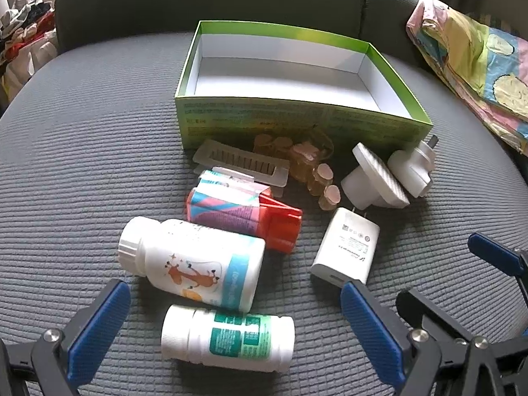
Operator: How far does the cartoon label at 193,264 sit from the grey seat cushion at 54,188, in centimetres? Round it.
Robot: 20 cm.
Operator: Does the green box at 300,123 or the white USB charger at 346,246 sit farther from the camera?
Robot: The green box.
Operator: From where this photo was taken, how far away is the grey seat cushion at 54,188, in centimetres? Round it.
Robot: 22 cm.
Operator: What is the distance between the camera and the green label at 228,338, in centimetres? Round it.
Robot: 13 cm.
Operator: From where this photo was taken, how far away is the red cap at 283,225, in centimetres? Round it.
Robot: 17 cm.
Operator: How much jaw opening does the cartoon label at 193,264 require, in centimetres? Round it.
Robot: 5 cm.
